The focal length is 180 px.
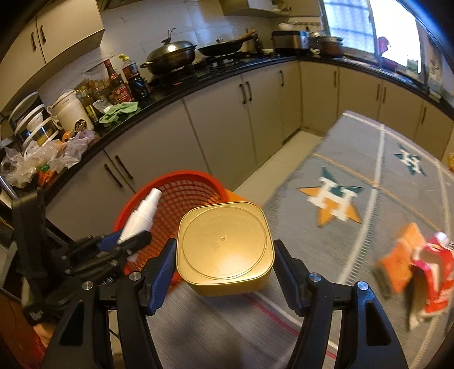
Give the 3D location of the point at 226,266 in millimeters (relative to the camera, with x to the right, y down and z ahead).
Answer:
(1, 41, 97)

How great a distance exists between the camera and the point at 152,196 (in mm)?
212

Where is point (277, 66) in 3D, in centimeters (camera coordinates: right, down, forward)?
(37.8, -90.6, 93.2)

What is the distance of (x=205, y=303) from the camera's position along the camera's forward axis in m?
0.163

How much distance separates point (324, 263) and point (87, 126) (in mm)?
986

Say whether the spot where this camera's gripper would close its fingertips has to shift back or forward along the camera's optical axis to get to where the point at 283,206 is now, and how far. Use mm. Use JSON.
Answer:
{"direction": "forward", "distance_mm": 94}

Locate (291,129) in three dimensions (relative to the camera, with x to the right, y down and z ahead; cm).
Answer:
(61.7, -60.8, 142.2)

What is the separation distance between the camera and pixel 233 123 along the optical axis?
0.929 m

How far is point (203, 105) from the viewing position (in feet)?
2.454

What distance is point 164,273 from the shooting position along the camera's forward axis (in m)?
0.085

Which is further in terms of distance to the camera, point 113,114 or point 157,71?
point 157,71

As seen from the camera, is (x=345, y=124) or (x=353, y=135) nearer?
(x=353, y=135)

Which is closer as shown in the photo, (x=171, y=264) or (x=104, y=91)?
(x=171, y=264)

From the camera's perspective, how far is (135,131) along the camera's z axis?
23.34 inches

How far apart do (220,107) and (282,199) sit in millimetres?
755

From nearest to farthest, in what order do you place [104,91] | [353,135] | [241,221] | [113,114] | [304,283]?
1. [304,283]
2. [241,221]
3. [353,135]
4. [113,114]
5. [104,91]

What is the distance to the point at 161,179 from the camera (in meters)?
0.320

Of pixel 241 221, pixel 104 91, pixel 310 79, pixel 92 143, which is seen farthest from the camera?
pixel 310 79

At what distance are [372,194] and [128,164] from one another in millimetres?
770

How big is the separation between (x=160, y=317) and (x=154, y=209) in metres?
0.135

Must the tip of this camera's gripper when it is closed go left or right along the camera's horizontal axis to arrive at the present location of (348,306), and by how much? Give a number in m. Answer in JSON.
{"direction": "right", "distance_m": 0.060}

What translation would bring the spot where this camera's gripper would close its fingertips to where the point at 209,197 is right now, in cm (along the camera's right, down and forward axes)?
(-2.6, -3.5, 18.4)

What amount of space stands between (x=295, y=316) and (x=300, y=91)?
5.423ft

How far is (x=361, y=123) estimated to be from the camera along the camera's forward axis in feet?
1.035

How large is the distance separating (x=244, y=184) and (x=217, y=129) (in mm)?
505

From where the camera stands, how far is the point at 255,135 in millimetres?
1118

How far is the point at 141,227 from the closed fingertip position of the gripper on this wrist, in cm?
11.4
